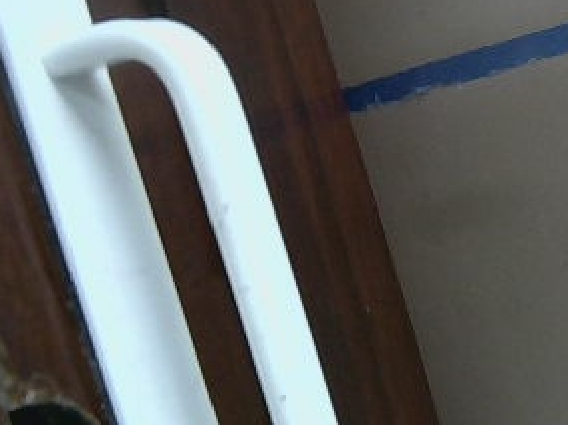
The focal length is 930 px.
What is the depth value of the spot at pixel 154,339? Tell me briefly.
About 189 mm from the camera.
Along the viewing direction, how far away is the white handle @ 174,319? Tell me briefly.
About 196 mm.
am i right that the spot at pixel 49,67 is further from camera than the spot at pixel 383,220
No.
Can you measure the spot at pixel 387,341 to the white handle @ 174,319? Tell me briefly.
About 134 mm, straight-line.
